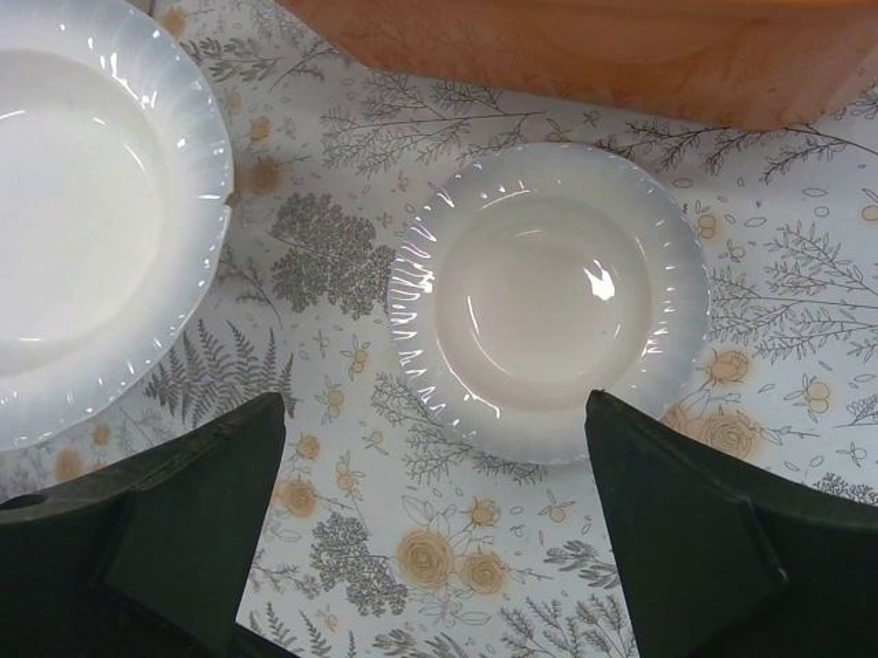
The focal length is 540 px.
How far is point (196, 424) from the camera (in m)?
0.440
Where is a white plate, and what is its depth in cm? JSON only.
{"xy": [550, 277], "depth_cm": 32.8}
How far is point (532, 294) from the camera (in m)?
0.332
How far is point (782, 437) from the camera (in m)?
0.291
